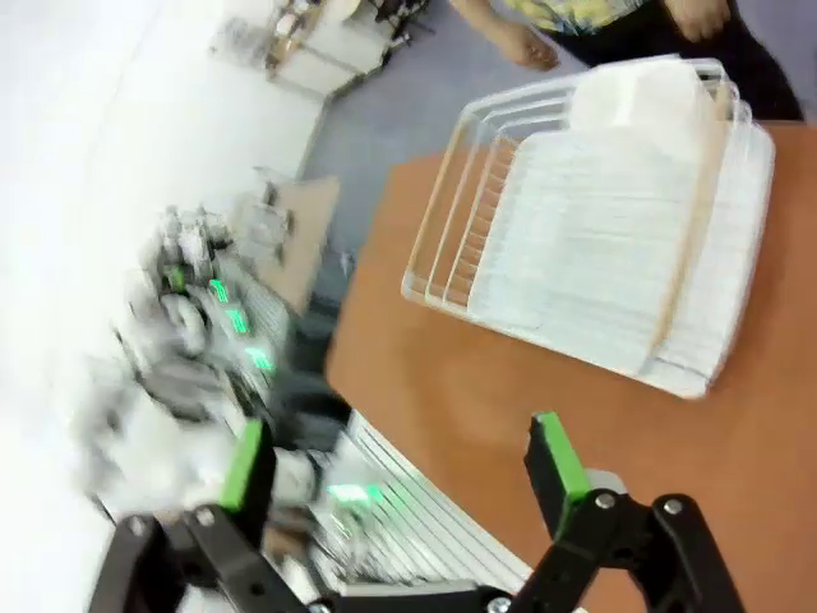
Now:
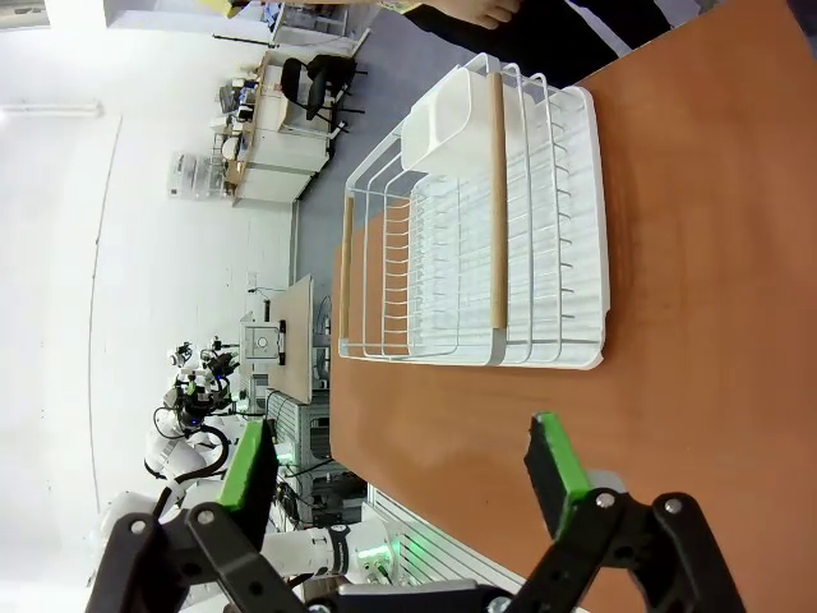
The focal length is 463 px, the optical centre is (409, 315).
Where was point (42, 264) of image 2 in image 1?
[57, 90]
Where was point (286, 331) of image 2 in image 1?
[293, 226]
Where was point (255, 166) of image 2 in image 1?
[305, 49]
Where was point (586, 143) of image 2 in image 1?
[755, 187]
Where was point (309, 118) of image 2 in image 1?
[378, 19]
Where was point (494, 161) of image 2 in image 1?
[707, 176]
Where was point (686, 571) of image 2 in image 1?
on the gripper
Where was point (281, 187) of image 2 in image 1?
[322, 77]
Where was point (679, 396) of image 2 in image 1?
[767, 457]
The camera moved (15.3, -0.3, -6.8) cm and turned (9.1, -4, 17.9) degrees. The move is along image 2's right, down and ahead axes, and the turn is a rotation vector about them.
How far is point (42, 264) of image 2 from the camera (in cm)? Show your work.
Match in image 1: (57, 90)
Lens distortion: too large to triangulate
Depth ≈ 266.6 cm
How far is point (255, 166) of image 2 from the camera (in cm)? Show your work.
Match in image 1: (305, 49)
Lens distortion: too large to triangulate
Depth ≈ 311.6 cm
